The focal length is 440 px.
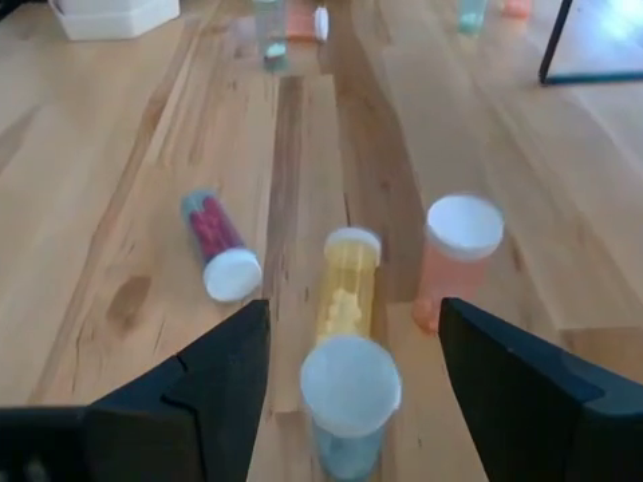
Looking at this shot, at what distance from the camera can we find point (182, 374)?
6.7 cm

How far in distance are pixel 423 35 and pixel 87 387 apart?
38.8cm

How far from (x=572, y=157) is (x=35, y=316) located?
31.5 cm

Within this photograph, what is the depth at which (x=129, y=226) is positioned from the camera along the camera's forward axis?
246mm

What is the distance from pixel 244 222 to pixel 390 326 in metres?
0.101

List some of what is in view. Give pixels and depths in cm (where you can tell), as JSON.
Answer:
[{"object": "yellow bottle", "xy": [344, 289], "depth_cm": 20.5}, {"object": "white cap", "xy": [350, 392]}]

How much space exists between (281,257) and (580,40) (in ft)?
1.143

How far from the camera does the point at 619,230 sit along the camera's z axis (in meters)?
0.229

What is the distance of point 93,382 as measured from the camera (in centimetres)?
18.3

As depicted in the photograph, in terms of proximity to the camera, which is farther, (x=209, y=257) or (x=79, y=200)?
(x=79, y=200)

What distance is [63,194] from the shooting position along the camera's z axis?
26.7cm

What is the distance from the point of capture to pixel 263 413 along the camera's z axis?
0.171 m

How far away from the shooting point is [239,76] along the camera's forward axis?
0.363 metres

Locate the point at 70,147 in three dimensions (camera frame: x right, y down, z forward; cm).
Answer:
(-17.6, -6.5, 30.2)

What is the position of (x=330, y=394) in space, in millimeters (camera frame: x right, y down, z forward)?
(2, 41, 115)

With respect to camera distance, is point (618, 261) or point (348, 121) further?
point (348, 121)

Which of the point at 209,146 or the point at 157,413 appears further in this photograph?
the point at 209,146

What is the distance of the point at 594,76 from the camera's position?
33.6 centimetres
